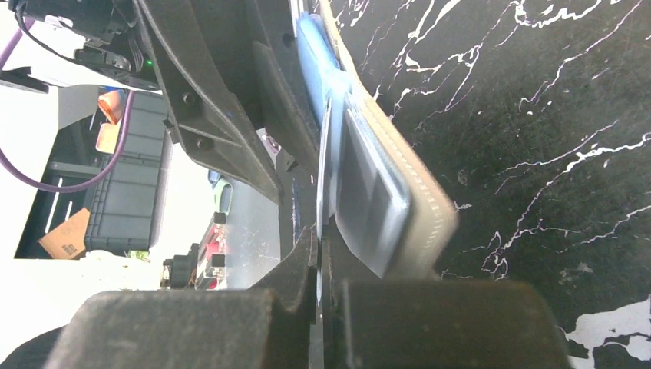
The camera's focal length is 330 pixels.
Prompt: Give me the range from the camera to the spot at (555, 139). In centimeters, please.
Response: Approximately 14.5 centimetres.

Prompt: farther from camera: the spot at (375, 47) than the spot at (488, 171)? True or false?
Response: True.

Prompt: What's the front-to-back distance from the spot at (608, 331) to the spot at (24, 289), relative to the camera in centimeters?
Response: Approximately 168.3 centimetres.

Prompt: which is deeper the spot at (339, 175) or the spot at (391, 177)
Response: The spot at (339, 175).

